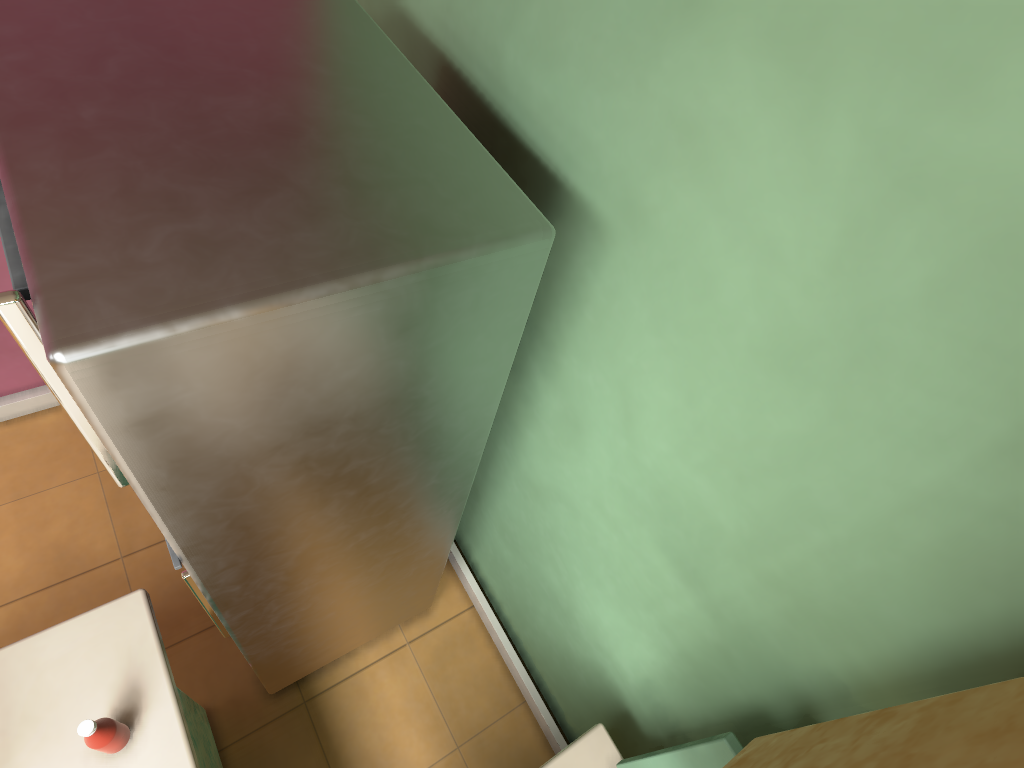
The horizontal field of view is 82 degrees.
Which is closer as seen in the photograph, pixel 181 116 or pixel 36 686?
pixel 181 116

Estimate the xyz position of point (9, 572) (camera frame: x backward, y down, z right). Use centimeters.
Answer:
(-224.3, 71.5, -190.5)

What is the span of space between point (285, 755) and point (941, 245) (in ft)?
7.898

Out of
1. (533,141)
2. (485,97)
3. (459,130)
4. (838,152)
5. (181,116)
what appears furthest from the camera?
(485,97)

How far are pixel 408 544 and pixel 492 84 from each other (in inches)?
47.82

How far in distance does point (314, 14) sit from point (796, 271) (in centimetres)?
102.8

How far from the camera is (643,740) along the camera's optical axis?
1.752 m

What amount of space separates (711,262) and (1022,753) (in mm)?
721

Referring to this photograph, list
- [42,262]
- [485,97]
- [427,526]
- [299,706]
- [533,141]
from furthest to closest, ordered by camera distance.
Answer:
[299,706] → [427,526] → [485,97] → [533,141] → [42,262]

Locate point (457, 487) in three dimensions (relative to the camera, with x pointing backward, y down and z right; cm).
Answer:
(-155.1, 27.1, -14.3)

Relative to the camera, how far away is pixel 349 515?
1.319 metres

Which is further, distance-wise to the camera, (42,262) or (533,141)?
(533,141)

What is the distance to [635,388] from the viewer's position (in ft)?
4.102

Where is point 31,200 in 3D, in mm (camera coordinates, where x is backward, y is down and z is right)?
(-736, -228, -598)

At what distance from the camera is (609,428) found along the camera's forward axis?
1.378 meters

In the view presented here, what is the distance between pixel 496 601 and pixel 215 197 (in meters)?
2.062

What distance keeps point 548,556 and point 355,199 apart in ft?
4.467

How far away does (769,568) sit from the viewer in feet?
3.586

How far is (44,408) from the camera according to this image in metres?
2.640

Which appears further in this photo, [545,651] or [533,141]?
[545,651]

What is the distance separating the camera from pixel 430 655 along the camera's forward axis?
2373mm

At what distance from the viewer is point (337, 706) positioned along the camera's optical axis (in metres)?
2.204

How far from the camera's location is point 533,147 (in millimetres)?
1275
